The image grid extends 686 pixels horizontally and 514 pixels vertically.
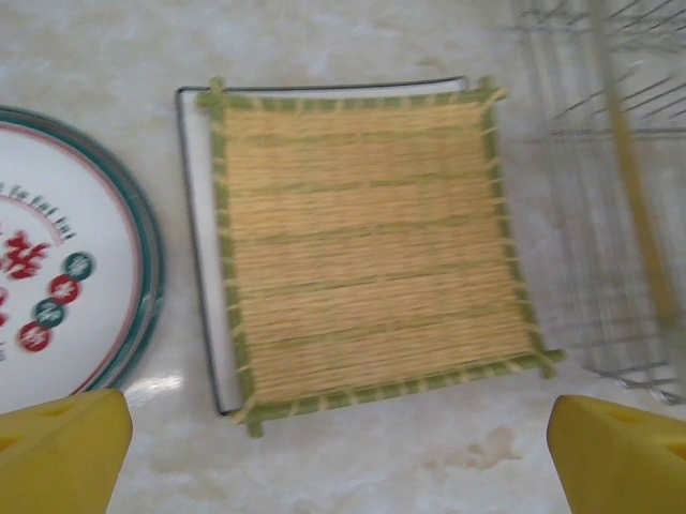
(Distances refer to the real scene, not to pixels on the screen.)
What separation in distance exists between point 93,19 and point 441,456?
397 millimetres

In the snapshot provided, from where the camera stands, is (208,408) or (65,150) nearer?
(65,150)

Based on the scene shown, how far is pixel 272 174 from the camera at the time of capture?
0.286 m

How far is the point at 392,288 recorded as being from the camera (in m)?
0.293

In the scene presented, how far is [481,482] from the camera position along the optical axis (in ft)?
1.001

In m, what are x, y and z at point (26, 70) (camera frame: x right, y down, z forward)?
(-0.207, -0.127, 0.278)

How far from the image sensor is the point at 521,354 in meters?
0.288

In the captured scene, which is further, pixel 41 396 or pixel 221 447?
pixel 221 447

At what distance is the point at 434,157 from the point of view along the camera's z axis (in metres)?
0.314

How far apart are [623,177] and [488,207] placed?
3.55 inches

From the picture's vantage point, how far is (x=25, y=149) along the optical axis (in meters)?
0.236

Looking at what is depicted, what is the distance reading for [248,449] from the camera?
0.273 meters

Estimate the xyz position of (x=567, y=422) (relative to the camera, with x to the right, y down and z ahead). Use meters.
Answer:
(0.049, 0.034, 0.088)

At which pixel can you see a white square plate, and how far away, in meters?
(198, 214), 0.272 meters

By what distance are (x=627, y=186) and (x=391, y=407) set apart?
205 mm

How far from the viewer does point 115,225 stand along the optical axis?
0.793 feet

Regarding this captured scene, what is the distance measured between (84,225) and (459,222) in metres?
0.247

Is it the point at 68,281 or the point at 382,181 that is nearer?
the point at 68,281
